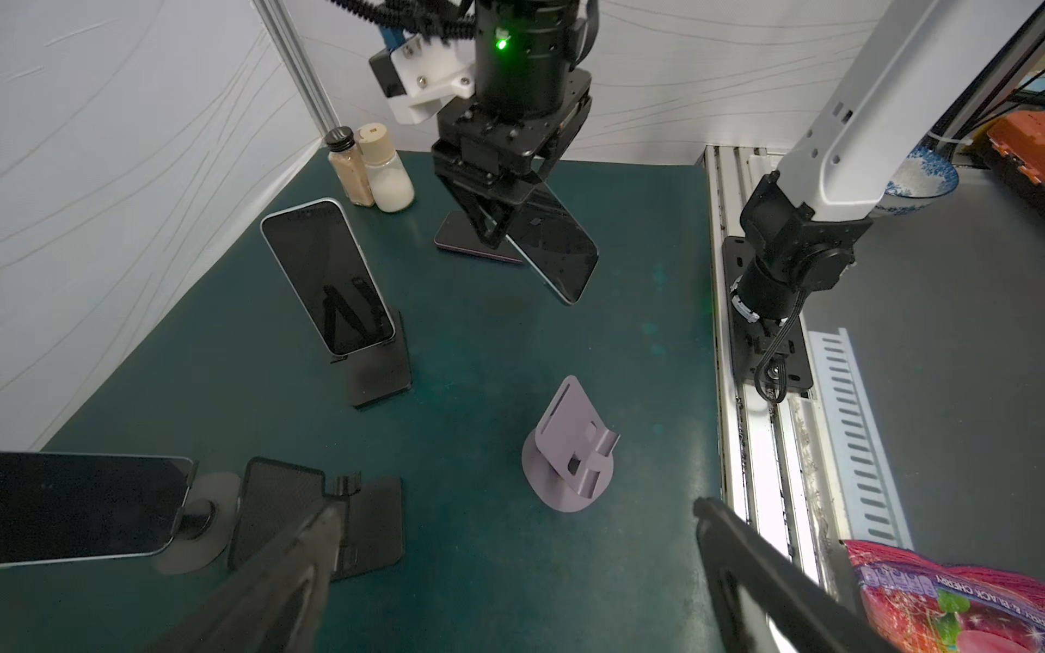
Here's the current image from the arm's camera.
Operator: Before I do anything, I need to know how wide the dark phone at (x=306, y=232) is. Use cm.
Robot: 7.2
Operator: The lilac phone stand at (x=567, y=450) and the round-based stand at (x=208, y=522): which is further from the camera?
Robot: round-based stand
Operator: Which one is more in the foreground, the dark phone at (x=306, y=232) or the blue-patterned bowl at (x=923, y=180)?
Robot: dark phone
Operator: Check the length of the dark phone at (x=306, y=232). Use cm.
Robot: 14.4
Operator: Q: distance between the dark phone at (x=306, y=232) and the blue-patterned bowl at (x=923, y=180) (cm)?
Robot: 72.0
